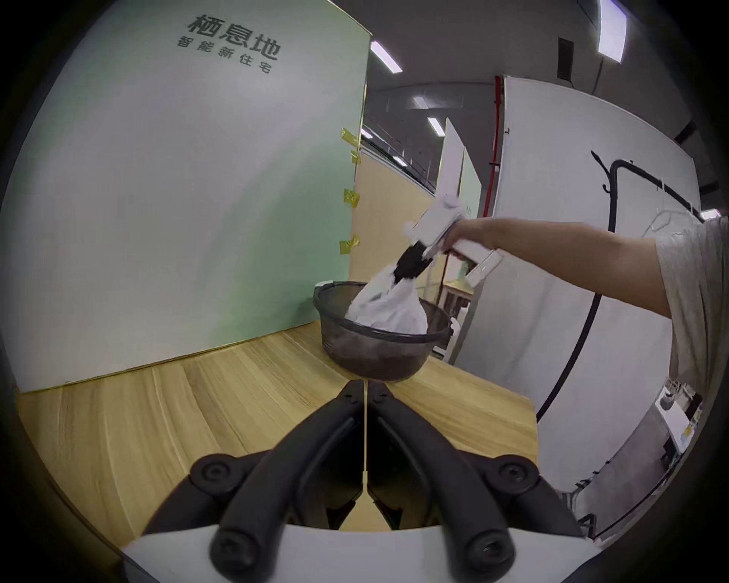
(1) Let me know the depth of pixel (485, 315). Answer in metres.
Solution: 0.796 metres
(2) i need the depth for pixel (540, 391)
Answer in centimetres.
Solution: 65.4 centimetres
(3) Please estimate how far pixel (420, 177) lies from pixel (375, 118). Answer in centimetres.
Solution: 220.0 centimetres
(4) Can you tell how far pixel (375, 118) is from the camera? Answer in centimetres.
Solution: 471.1 centimetres
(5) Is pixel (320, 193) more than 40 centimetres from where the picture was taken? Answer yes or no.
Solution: yes
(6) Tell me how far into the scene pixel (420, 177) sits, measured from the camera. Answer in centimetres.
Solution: 580.5 centimetres
